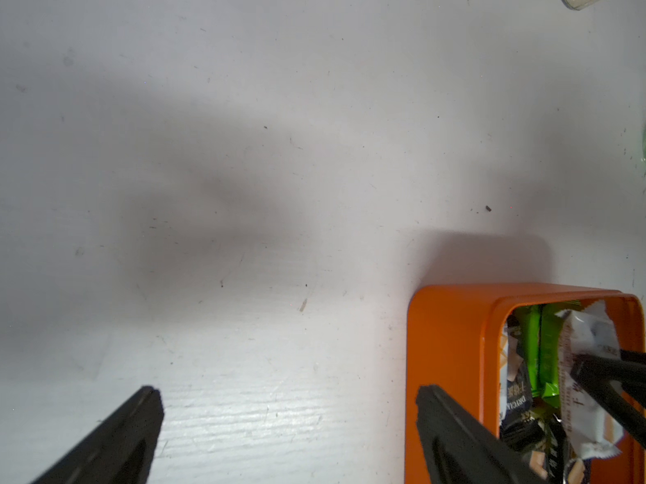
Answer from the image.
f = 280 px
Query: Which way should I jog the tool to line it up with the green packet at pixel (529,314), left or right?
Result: Hmm, right.
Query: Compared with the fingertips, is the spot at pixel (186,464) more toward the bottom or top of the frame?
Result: The spot at pixel (186,464) is nearer the bottom of the frame than the fingertips.
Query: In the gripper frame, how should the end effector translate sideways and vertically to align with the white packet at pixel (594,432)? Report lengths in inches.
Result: Go 6.3 in to the right and 2.5 in down.
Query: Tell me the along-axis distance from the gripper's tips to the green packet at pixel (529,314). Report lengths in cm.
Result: 10.8 cm in the pointing direction.
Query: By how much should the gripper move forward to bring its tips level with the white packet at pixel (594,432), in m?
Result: That'd be 0.024 m.
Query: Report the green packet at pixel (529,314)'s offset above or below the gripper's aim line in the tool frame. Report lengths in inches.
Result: In gripper coordinates, the vertical correction needed to align with the green packet at pixel (529,314) is 2.3 in down.
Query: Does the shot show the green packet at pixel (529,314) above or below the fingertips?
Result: In the shot, the green packet at pixel (529,314) is above the fingertips.
